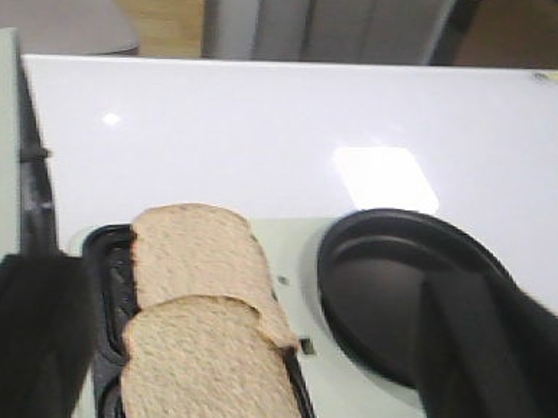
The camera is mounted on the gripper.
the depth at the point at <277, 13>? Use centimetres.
134.5 centimetres.
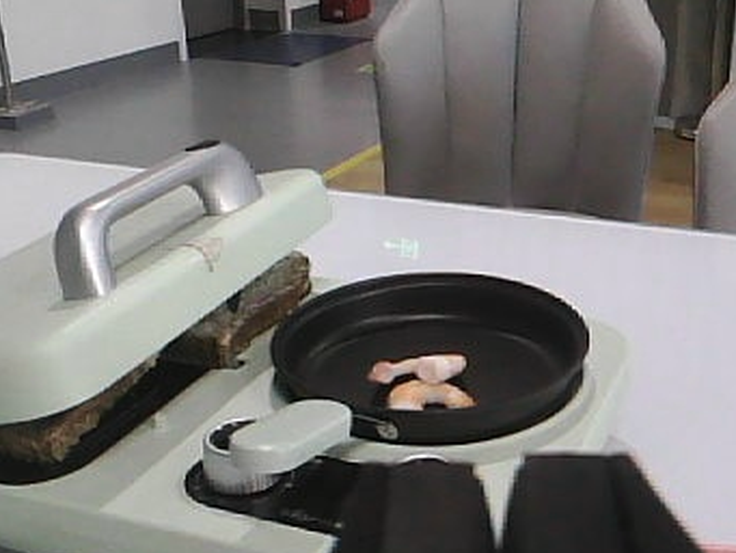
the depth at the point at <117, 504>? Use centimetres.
46.3 centimetres.
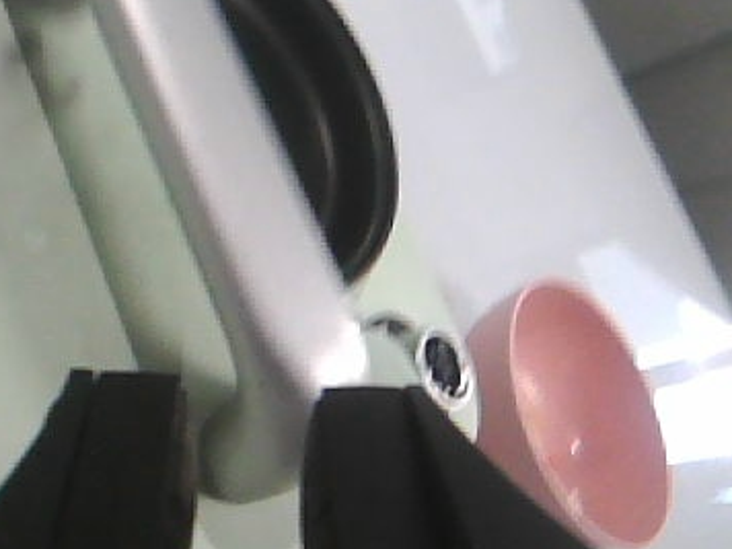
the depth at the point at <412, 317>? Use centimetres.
40.3 centimetres.
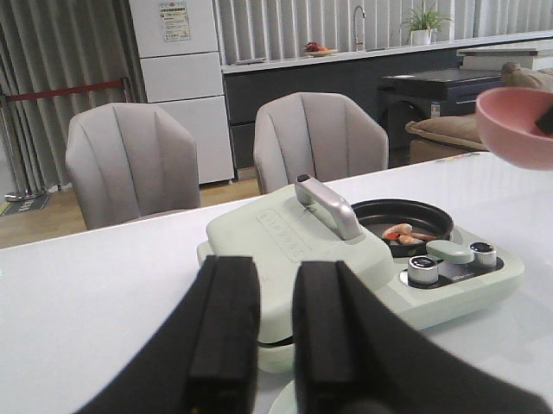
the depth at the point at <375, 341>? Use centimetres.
7.5 centimetres.
